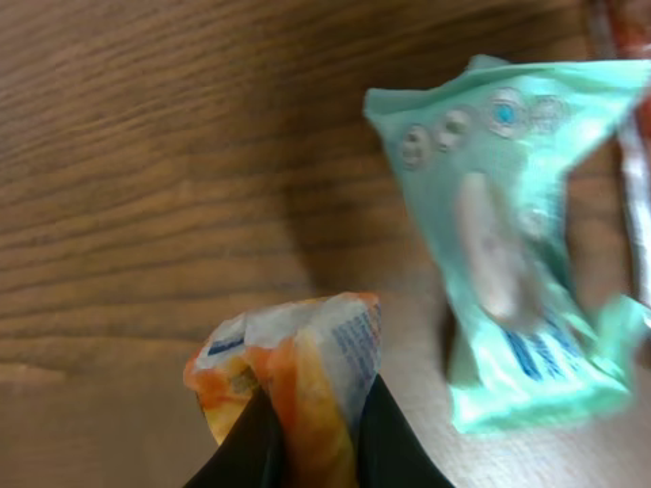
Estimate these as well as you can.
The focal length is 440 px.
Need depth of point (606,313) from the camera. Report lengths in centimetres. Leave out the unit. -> 12.4
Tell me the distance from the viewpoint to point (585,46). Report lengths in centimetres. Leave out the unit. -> 15.0
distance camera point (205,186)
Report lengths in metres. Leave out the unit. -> 0.182
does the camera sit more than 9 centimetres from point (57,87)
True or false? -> True.
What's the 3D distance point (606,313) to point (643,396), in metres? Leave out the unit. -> 0.063
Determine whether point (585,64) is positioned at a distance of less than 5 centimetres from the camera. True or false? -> False.
